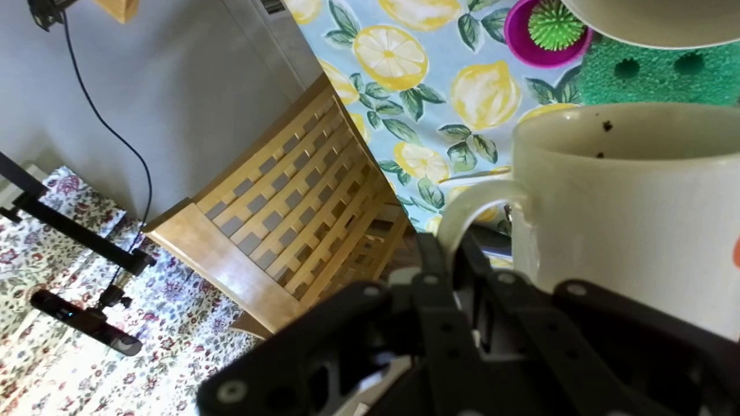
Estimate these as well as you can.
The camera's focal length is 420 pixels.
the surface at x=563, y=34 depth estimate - 30.1 cm
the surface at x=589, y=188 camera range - 13.6 cm
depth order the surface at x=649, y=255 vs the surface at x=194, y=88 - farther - the surface at x=194, y=88
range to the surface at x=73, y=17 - 108.3 cm
